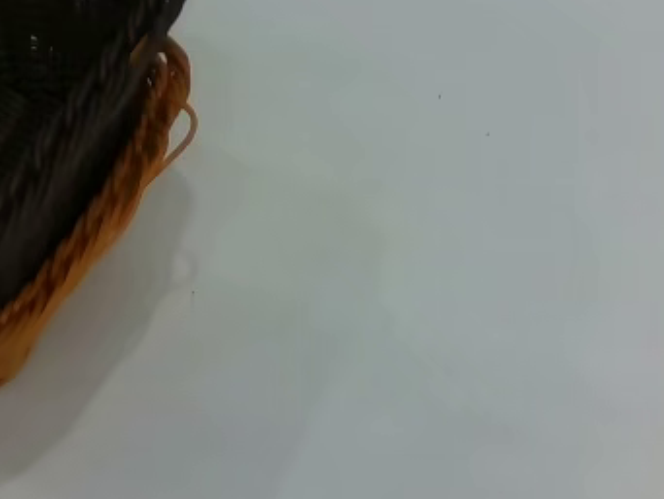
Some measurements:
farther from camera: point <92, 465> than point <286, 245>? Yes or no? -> no
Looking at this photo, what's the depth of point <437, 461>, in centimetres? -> 50.7cm
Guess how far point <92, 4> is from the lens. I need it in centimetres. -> 52.8cm
